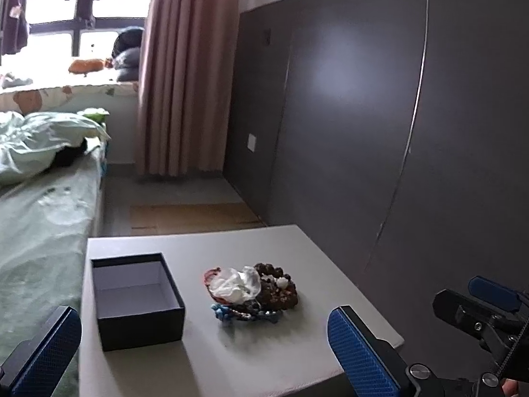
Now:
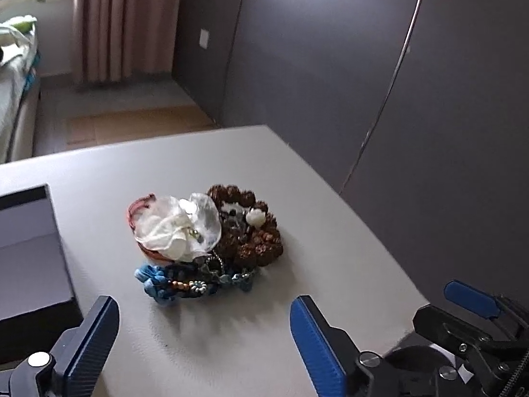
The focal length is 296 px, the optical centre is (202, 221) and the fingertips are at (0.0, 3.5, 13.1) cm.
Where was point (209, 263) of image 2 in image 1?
[252, 305]
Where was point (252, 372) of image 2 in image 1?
[276, 363]
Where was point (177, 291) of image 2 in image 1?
[234, 316]
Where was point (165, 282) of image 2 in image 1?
[228, 310]
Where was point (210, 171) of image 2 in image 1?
[255, 255]
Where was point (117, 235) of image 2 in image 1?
[194, 290]
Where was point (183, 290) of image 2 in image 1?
[238, 316]
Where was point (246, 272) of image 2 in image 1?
[274, 311]
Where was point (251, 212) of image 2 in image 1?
[279, 279]
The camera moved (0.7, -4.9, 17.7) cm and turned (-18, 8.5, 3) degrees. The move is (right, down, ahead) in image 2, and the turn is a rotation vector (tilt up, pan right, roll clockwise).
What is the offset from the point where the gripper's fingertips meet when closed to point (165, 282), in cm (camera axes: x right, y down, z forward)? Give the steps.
Same point in image 1: (228, 310)
Lens distortion: small
Corrected for the turn = (228, 310) rotated by (18, -8.5, -3) degrees = (186, 214)
Disparity in y = 214 − 282 = -68 px
Pixels from centre = 214 − 221 = -7 px
Depth = (focal length × move down − pixels from centre × move ahead) ÷ disparity = (296 × (-4.9) − (-7) × 17.7) ÷ (-68) = (-1450.4 − (-123.9)) ÷ (-68) = -1326.5 ÷ (-68) = 19.5 cm
Right of the camera = (x − centre x) × depth ÷ focal length = (165 − 202) × 19.5 ÷ 296 = -2.4 cm
Down from the camera = (y − centre y) × depth ÷ focal length = (282 − 221) × 19.5 ÷ 296 = 4.0 cm
From the fingertips = (right, down, depth) − fingertips = (-2.4, 4.0, 19.5) − (0.0, 3.5, 13.1) = (-2.4, 0.5, 6.4) cm
Between the fingers? no
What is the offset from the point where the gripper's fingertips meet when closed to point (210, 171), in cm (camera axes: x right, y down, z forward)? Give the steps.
Same point in image 1: (255, 255)
Lens distortion: too large to triangulate
Depth by eye ≈ 34.7 cm
Right of the camera ≈ 1.0 cm
Down from the camera ≈ -6.0 cm
From the fingertips = (right, down, depth) − fingertips = (1.0, -6.0, 34.7) − (0.0, 3.5, 13.1) = (1.0, -9.5, 21.6) cm
Between the fingers? no
